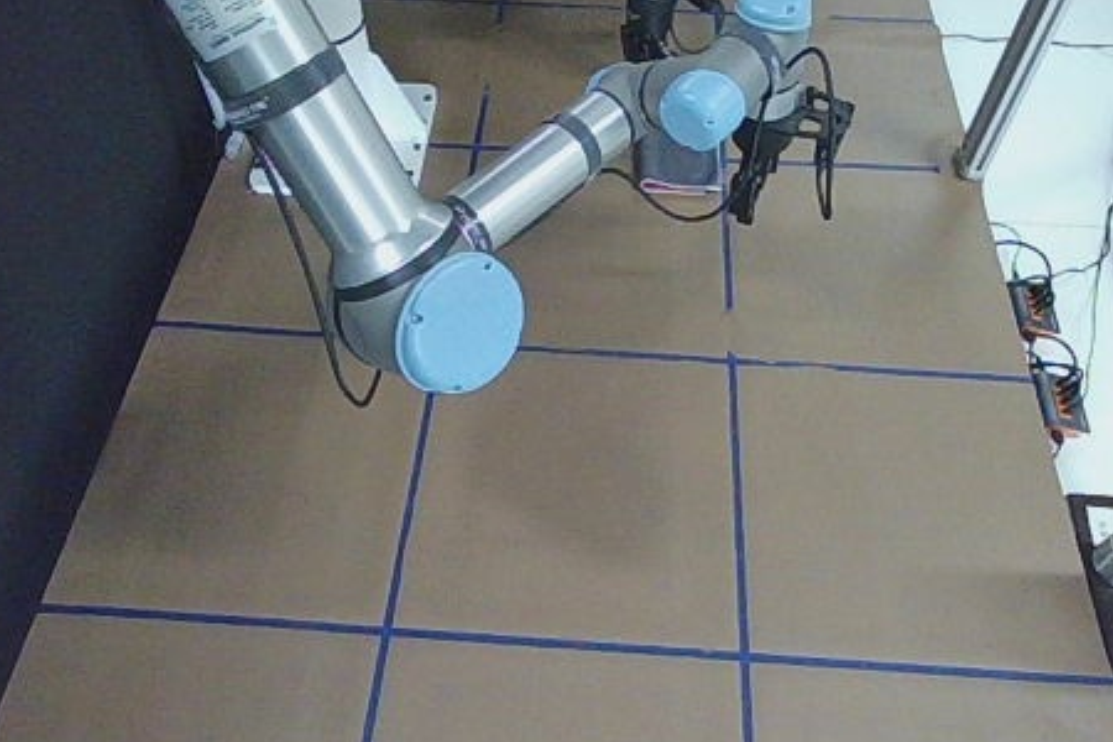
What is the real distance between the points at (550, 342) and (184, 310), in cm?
51.8
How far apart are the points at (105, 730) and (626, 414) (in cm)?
69.2
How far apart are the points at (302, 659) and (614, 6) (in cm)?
128.4
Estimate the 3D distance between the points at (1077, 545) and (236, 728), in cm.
97.9
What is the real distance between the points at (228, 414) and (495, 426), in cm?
34.9
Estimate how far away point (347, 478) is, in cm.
113.1
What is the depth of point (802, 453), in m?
1.16
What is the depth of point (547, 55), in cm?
163.0
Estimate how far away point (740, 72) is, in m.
0.90
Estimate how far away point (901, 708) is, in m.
0.98
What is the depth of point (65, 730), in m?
0.96
